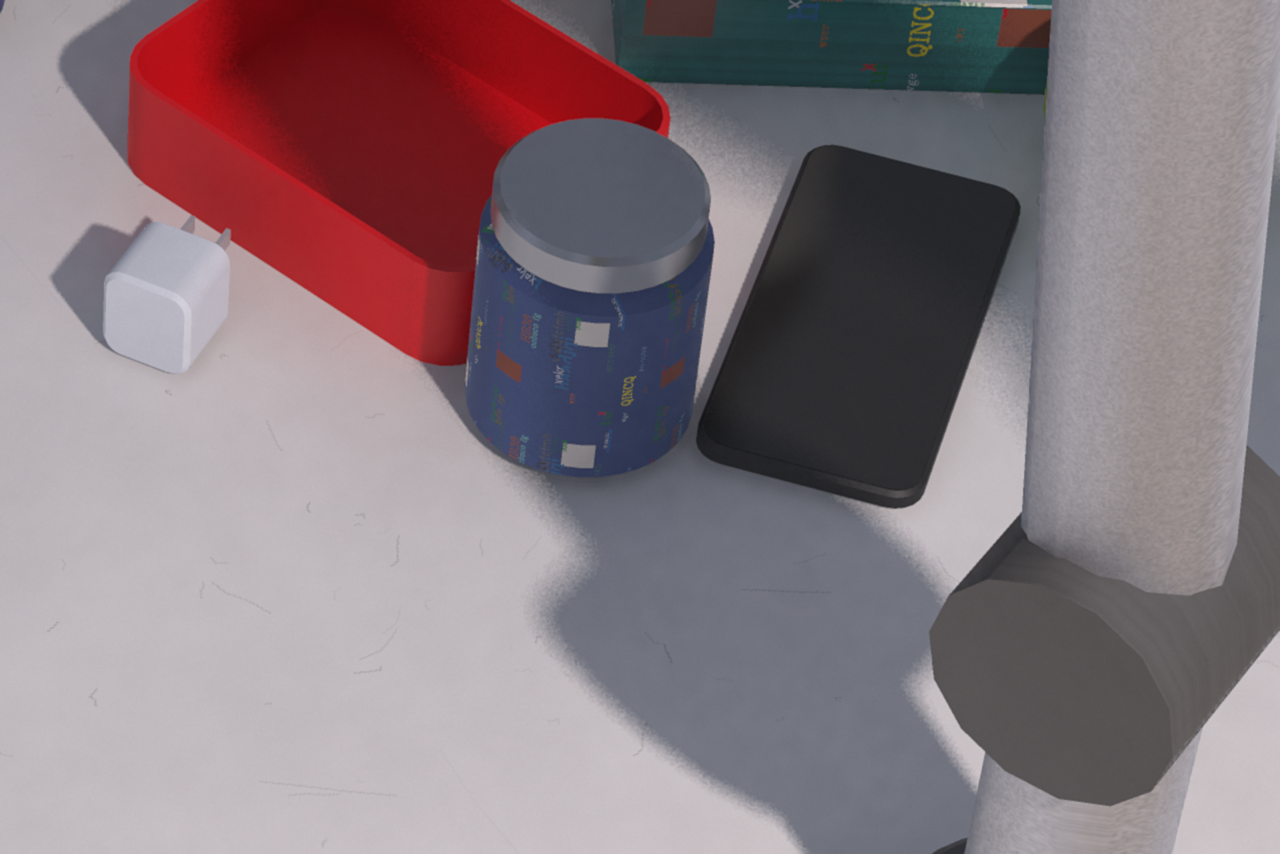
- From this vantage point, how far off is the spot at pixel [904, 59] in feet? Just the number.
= 6.0
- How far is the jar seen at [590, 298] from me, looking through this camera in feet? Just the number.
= 5.3
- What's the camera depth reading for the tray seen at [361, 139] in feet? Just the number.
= 5.8
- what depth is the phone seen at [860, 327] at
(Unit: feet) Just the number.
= 5.7
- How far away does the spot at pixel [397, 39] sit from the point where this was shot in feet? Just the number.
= 6.0
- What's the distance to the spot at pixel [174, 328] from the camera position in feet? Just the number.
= 5.5
